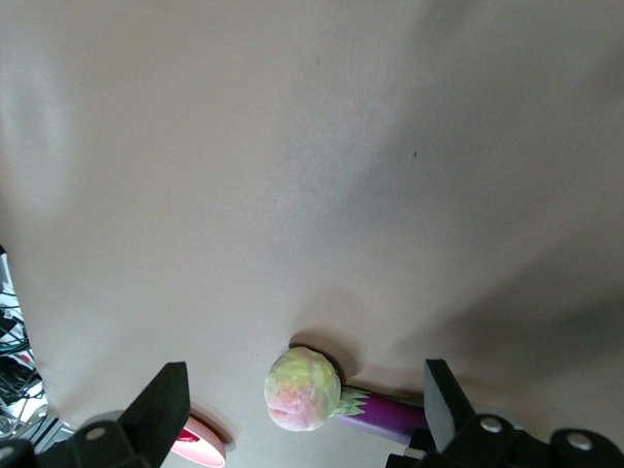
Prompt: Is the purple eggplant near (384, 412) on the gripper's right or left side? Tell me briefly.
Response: Right, no doubt.

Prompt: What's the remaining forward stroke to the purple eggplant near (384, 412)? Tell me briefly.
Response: Roughly 221 mm ahead of the tips.

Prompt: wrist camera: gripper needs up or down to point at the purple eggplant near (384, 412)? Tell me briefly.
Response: Should be down.

